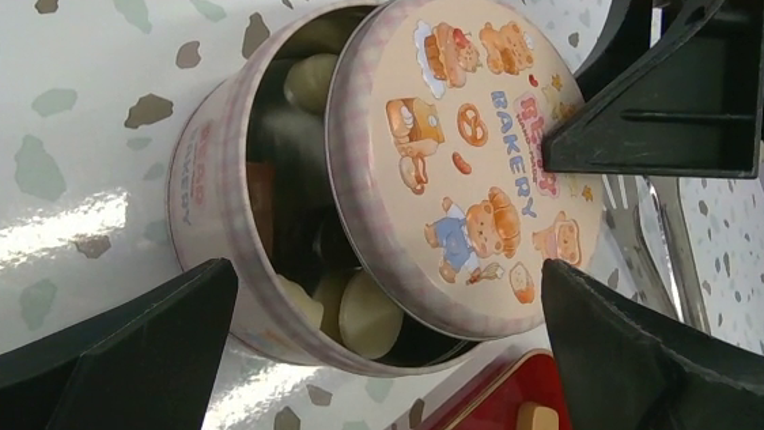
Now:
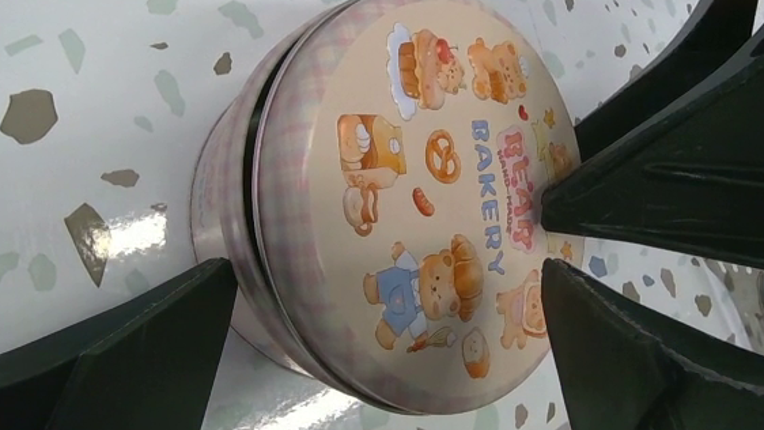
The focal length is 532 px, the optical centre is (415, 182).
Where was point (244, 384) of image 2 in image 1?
hidden
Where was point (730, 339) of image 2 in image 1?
[614, 273]
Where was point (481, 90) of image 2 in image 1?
moved
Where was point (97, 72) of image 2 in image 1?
out of view
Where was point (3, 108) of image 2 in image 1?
out of view
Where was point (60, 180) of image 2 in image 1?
out of view
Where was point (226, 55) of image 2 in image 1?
out of view
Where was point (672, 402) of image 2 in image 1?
on the gripper
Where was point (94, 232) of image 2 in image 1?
out of view
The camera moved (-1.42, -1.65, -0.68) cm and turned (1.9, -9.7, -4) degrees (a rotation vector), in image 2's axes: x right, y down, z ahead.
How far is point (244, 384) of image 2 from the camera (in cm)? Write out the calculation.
In image 1: hidden, so can't triangulate
Depth ≈ 19.1 cm
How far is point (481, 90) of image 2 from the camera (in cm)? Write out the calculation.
In image 1: it moved, so can't triangulate
Depth ≈ 17.1 cm
